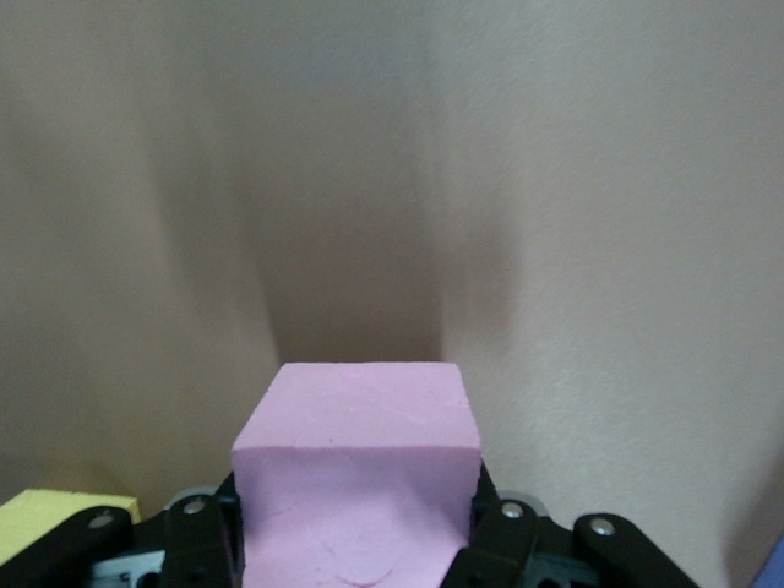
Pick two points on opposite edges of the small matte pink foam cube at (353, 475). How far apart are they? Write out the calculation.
True size ≈ 6.0 cm
Opposite edges: (235, 475), (478, 475)
Apparent size = 478 - 235 = 243 px
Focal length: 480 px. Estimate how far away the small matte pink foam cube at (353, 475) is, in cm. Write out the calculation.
Distance from the camera = focal length × true size / apparent size = 480 × 6.0 / 243 = 11.9 cm
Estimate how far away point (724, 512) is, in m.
0.196
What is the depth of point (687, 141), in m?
0.172
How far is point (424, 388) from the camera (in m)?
0.147
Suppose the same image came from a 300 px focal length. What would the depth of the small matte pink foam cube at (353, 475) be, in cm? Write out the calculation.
Distance from the camera = focal length × true size / apparent size = 300 × 6.0 / 243 = 7.4 cm
